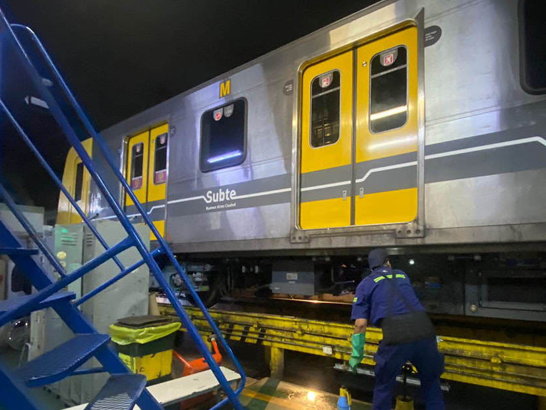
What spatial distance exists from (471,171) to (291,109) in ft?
6.58

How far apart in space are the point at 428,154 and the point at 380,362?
5.63ft

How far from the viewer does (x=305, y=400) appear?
140 inches

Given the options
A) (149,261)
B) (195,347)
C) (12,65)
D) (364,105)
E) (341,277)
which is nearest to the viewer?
(149,261)

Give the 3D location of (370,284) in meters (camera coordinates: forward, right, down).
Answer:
(2.91, 0.82, 0.67)

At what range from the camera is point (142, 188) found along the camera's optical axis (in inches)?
237

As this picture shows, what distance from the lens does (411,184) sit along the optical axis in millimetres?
2919

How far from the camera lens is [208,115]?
4.88 meters

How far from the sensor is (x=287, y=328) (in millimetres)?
3992

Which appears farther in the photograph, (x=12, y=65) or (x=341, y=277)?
(x=12, y=65)

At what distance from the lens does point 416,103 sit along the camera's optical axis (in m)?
2.99

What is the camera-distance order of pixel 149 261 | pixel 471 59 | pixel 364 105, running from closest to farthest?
1. pixel 149 261
2. pixel 471 59
3. pixel 364 105

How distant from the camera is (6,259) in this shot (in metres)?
6.72

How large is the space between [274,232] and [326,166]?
0.91 meters

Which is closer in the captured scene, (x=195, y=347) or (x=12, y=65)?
(x=195, y=347)

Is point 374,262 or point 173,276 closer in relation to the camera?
point 374,262

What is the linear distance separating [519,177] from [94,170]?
268cm

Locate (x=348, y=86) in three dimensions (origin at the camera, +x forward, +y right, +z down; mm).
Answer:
(3523, 756, -1166)

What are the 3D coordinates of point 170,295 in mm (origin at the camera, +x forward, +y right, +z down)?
(1865, -514, 463)

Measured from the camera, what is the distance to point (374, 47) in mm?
3371

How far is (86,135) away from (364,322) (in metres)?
7.70

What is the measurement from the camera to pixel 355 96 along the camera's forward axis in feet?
11.3

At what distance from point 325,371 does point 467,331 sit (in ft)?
6.18
